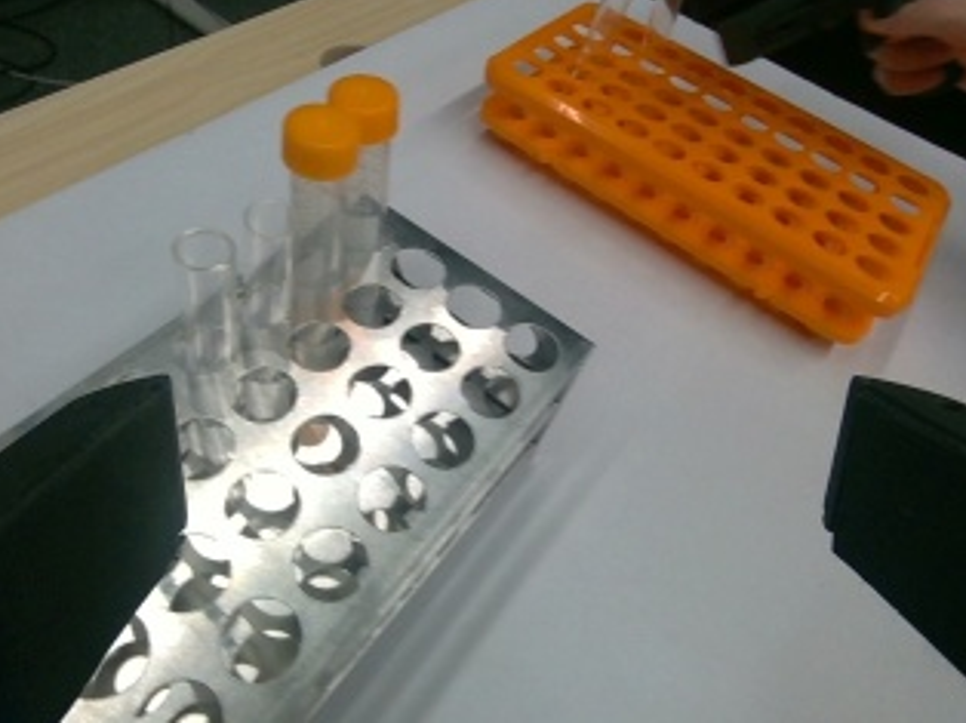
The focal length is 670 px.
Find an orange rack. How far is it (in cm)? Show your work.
Pixel: (786, 204)
Edge pixels: (501, 53), (917, 280)
Apparent size = √((917 − 501)² + (280 − 53)²) = 474 px
Actual size ≈ 23.9 cm
Distance from the camera = focal length × actual size / apparent size = 670 × 23.9 / 474 = 33.8 cm
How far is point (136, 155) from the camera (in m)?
0.340
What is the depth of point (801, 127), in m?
0.387
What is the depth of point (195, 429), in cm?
17.9
